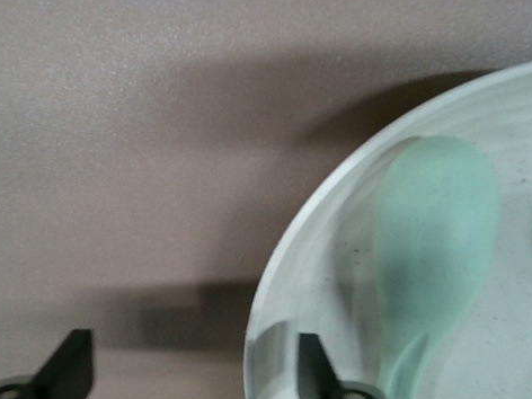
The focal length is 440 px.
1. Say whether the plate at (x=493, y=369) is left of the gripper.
Nope
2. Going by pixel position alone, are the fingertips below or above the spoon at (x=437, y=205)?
Below
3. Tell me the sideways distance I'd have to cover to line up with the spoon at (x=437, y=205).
Right: 78 millimetres
